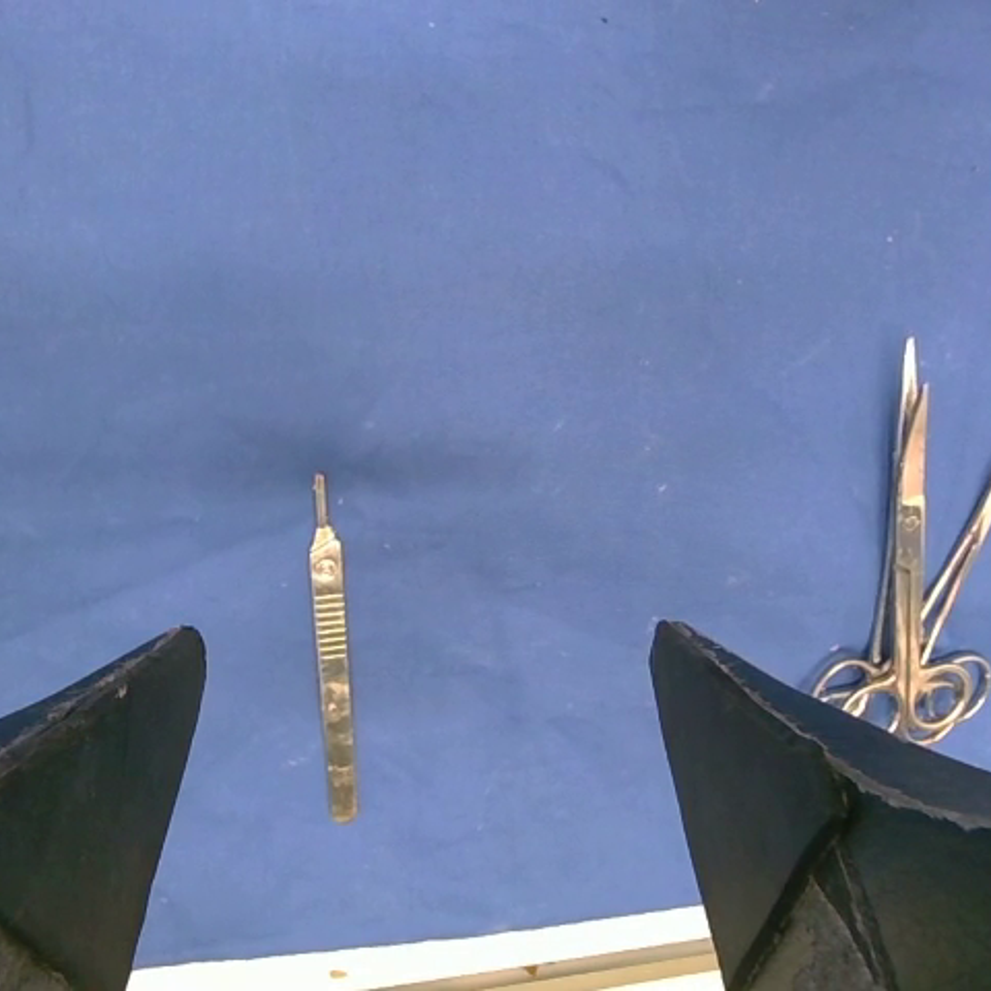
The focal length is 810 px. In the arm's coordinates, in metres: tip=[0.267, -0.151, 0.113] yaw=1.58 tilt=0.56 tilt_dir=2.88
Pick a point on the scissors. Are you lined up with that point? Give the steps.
Scissors: pixel (917, 692)
Where the gripper would land: (389, 490)
Error right in the picture ~ 0.191 m
Error up in the picture ~ -0.086 m
Picture right, in the arm's axes = (cos(yaw), sin(yaw)) = (cos(1.58), sin(1.58)) = (-0.009, 1.000)
Picture up, in the arm's axes = (-sin(yaw), cos(yaw)) = (-1.000, -0.009)
Move = error right * picture right + error up * picture up = 0.191 * (-0.009, 1.000) + (-0.086) * (-1.000, -0.009) = (0.084, 0.192) m
Goal = tip + move = (0.267, -0.151) + (0.084, 0.192) = (0.351, 0.041) m
Distance to move = sqrt(0.084**2 + 0.192**2) = 0.210 m
Lined up (within 0.02 m)? 0.210 >= 0.02, so no
